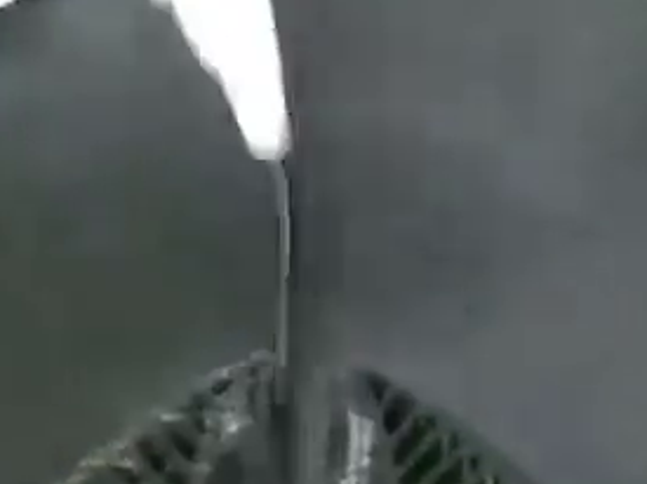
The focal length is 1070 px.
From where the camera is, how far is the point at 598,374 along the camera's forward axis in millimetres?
225

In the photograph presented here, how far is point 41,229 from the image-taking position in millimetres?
227

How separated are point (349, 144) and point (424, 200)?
0.02 m

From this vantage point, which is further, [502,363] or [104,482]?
[502,363]

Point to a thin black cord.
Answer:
(283, 278)

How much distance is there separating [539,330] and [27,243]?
4.32 inches

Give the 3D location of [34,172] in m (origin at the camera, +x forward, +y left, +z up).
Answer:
(0.223, 0.059, 0.014)

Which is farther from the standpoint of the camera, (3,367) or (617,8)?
(3,367)

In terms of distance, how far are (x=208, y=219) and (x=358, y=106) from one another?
4.0 centimetres

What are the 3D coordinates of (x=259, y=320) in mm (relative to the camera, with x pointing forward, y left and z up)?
(229, 14, -17)

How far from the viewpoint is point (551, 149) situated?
0.21 m

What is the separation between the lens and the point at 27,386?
0.24m

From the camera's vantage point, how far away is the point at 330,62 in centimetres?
20.9

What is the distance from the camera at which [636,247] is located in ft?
0.71

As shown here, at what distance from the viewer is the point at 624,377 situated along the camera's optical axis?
0.738 ft

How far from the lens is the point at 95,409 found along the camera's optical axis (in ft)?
0.79

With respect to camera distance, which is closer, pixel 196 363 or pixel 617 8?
pixel 617 8

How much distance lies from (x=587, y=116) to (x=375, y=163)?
4.3cm
